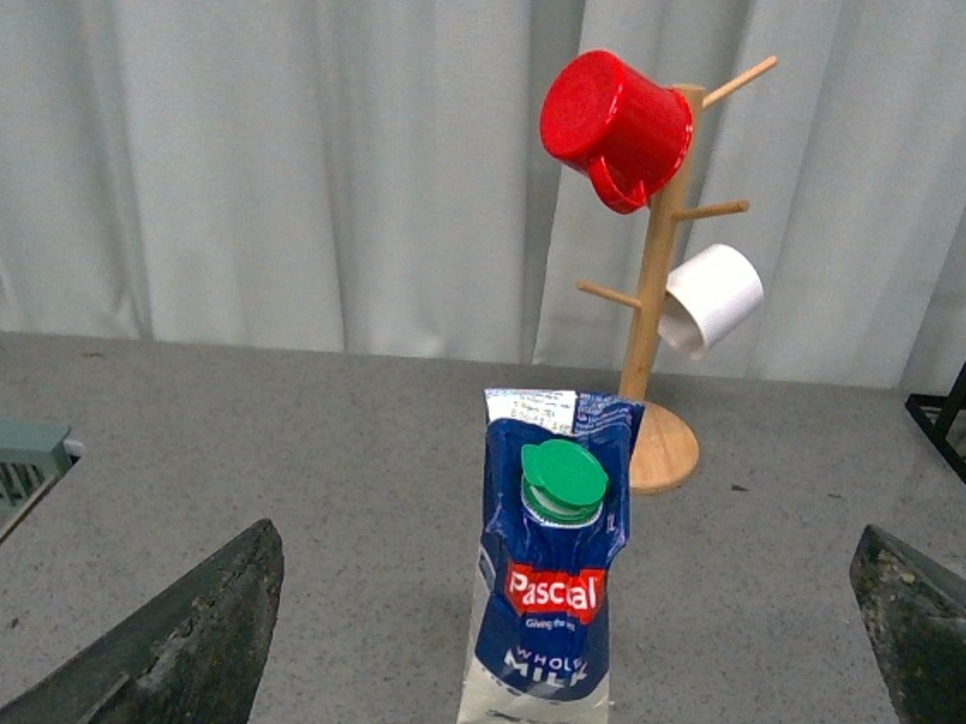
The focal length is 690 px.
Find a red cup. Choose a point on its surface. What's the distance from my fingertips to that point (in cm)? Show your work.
Where the fingertips would meet: pixel (568, 547), depth ≈ 10.2 cm
Red cup: pixel (615, 127), depth ≈ 39.0 cm
Forward = object depth - fingertip depth = 39.0 - 10.2 = 28.8 cm
Right of the fingertips ≈ 5.6 cm
Down from the fingertips ≈ -18.7 cm
Distance = √(forward² + right² + down²) = √(28.8² + 5.6² + (-18.7)²) = 34.8 cm
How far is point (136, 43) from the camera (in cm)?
56.9
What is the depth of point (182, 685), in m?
0.073
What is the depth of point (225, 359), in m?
0.691
